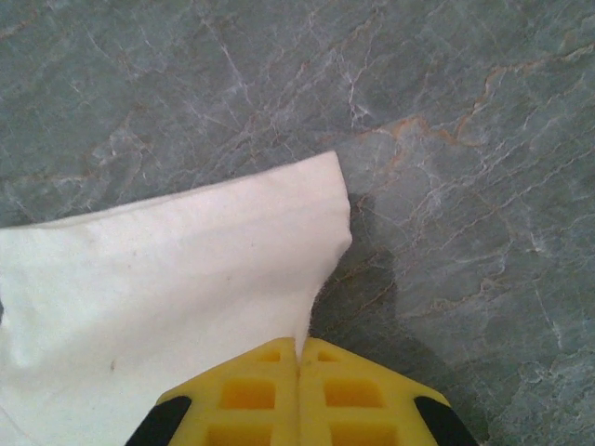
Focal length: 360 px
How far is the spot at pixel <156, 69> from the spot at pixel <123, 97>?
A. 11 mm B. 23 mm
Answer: B.
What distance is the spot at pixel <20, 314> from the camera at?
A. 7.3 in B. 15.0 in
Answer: A.
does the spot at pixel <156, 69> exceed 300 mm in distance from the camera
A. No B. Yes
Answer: A.
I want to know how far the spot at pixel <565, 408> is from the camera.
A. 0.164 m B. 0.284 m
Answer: A.
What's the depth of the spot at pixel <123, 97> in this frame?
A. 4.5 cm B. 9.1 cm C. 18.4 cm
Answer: C.
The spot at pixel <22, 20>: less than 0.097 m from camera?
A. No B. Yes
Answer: A.
